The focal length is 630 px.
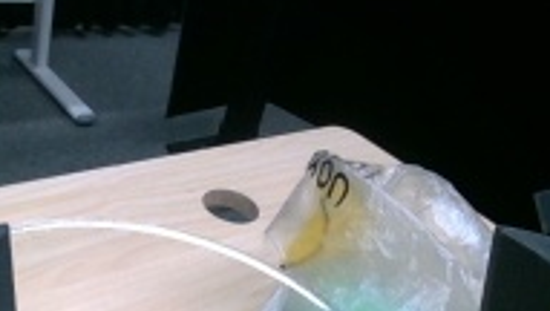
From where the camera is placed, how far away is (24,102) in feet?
6.508

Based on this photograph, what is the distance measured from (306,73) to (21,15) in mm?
1393

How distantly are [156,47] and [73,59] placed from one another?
44.0 cm

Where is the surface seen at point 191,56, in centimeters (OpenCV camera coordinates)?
(-23.2, -27.0, 173.0)

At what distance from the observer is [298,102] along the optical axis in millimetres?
1721

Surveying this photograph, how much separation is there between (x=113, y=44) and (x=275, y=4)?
1214 millimetres

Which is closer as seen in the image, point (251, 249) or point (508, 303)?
point (508, 303)

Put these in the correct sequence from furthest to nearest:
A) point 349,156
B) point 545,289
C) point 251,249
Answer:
point 349,156 > point 251,249 > point 545,289

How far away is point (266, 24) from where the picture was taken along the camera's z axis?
1.639 m

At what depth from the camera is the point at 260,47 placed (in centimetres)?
168.0

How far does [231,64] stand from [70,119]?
0.595 m

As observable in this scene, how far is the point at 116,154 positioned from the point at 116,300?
160.4cm

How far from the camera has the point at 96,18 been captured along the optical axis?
2.714 metres

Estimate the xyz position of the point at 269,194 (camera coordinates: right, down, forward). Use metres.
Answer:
(-0.006, 0.036, 0.572)

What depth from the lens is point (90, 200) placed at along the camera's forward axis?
483mm

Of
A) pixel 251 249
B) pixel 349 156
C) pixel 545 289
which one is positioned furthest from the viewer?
pixel 349 156

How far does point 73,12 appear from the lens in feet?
8.628

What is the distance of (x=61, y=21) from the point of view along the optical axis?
2603 millimetres

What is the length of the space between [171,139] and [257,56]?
502 millimetres

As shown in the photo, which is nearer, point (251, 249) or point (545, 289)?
point (545, 289)

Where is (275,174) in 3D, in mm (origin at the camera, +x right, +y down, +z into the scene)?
(-1, 18, 608)

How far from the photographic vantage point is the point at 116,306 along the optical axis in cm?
31.8
